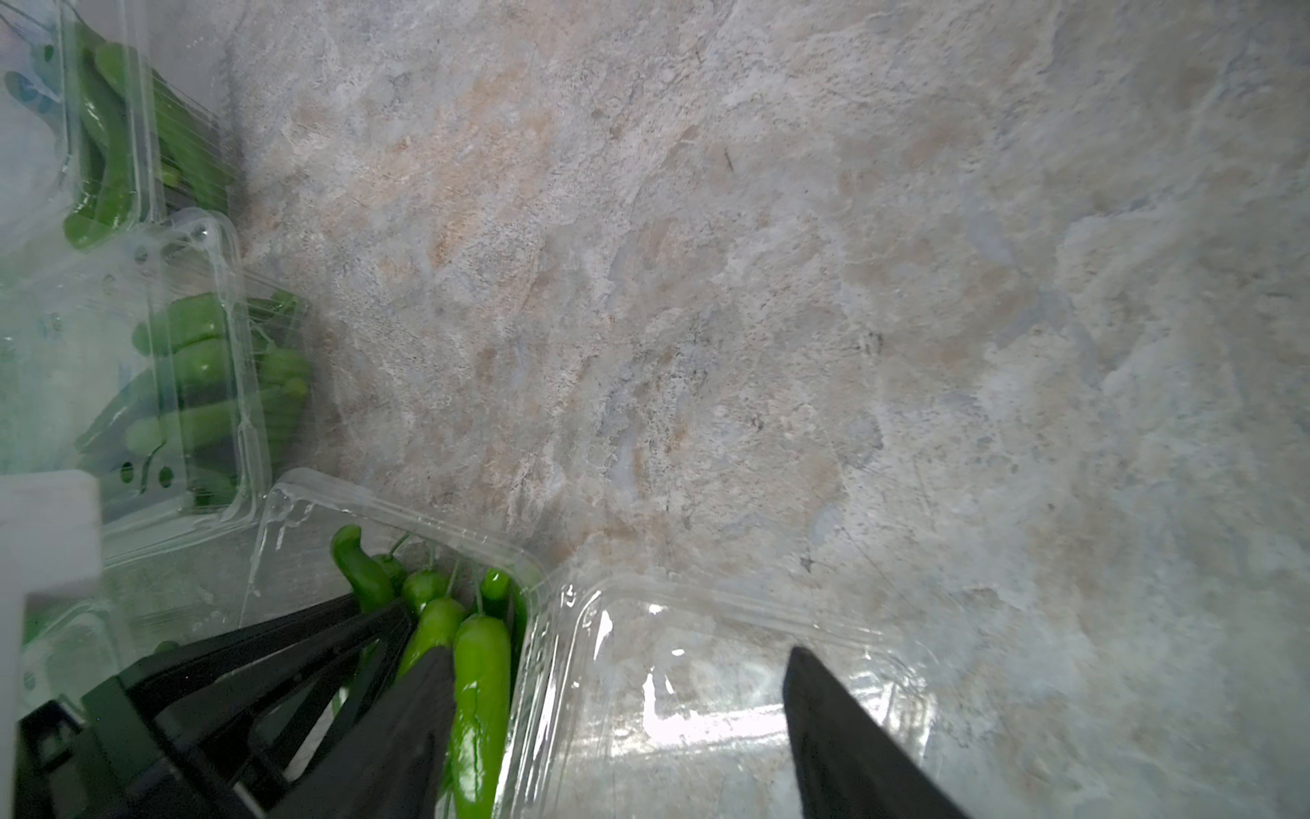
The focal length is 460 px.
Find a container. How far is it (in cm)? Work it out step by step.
Location: (129, 405)
Edges: (106, 240), (199, 541)
Apparent size = √((199 - 106)² + (541 - 240)²) = 315 px
Actual size ≈ 12.6 cm
Depth = focal length × actual size / apparent size = 460 × 12.6 / 315 = 18.4 cm
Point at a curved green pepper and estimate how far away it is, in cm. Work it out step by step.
Location: (366, 575)
Edges: (338, 530), (381, 605)
Apparent size = √((381 - 338)² + (605 - 530)²) = 86 px
Actual size ≈ 3.7 cm
Depth = focal length × actual size / apparent size = 460 × 3.7 / 86 = 19.8 cm
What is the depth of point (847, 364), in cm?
18.0
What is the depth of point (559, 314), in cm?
21.6
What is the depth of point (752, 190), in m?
0.194
